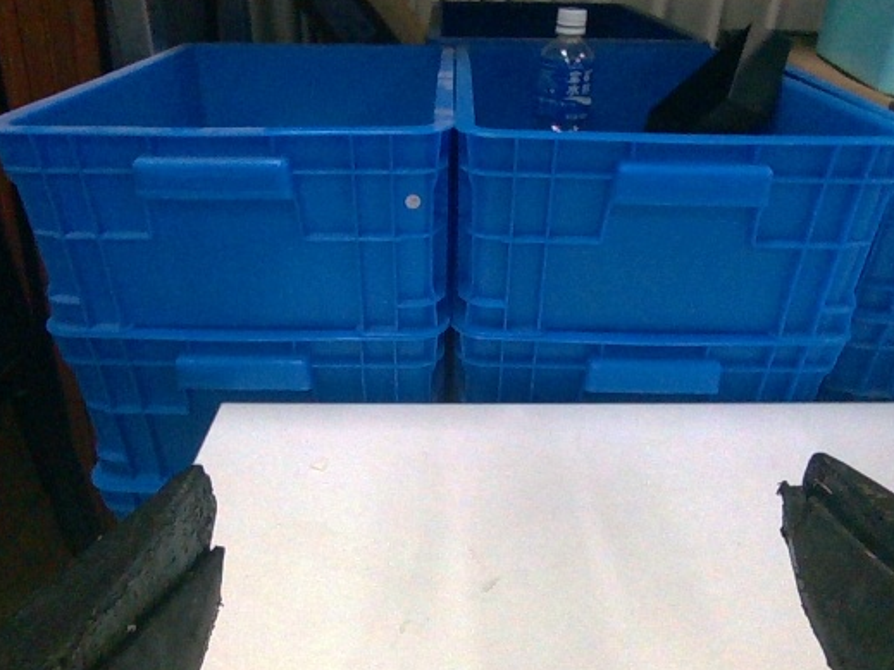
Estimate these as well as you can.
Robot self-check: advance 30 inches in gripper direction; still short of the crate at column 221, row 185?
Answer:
No
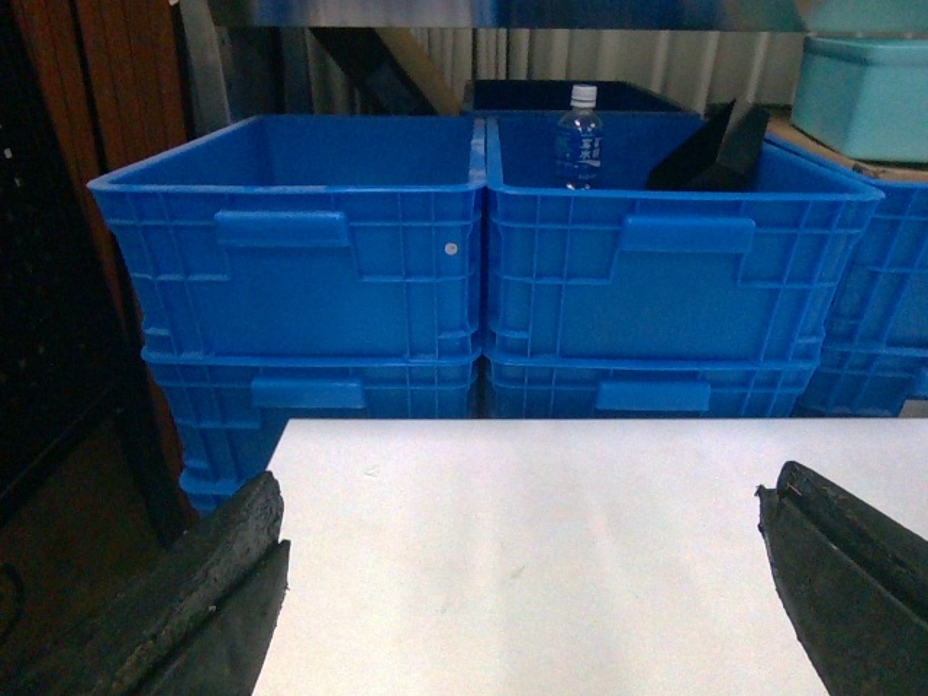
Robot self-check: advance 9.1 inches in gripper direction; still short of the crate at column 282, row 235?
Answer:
Yes
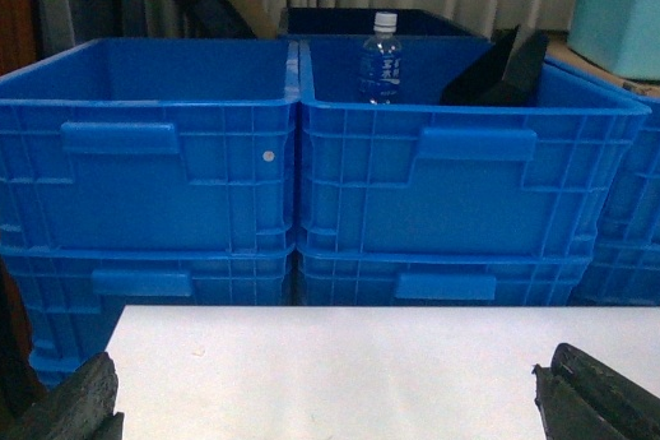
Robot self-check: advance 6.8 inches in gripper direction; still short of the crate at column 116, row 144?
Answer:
Yes
